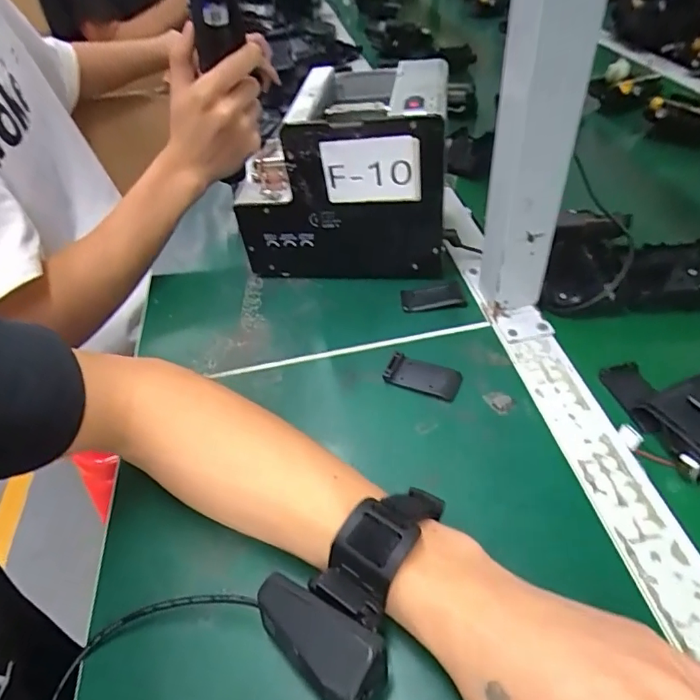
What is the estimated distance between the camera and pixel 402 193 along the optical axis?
1.338ft

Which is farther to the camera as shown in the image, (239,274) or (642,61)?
(642,61)

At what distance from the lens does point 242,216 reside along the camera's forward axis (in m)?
0.45

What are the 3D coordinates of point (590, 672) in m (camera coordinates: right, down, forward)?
(0.093, 0.125, 0.194)

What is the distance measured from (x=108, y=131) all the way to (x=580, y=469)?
3.156ft

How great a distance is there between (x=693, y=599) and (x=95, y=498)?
0.75m

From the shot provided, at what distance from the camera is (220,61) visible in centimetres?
44.0

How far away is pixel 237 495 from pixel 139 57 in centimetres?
77.7

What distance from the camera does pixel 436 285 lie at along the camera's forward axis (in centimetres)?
44.7

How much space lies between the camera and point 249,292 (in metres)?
0.48

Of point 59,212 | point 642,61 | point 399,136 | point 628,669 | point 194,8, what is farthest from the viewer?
point 642,61

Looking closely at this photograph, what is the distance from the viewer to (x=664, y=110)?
1.988 ft

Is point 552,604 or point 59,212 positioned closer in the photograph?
point 552,604

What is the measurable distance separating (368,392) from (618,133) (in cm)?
57.8

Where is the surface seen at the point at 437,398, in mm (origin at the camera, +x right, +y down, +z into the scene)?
(64, 35, 365)

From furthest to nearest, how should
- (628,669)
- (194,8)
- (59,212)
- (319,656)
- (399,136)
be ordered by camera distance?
1. (59,212)
2. (194,8)
3. (399,136)
4. (319,656)
5. (628,669)

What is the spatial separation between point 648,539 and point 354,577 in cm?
17.0

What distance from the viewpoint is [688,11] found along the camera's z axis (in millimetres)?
734

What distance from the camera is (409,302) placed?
1.441 feet

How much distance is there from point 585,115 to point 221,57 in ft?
1.82

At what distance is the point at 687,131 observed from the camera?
61.4cm

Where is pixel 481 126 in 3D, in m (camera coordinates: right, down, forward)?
(0.170, -0.291, 0.650)

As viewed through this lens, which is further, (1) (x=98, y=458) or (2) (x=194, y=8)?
(1) (x=98, y=458)
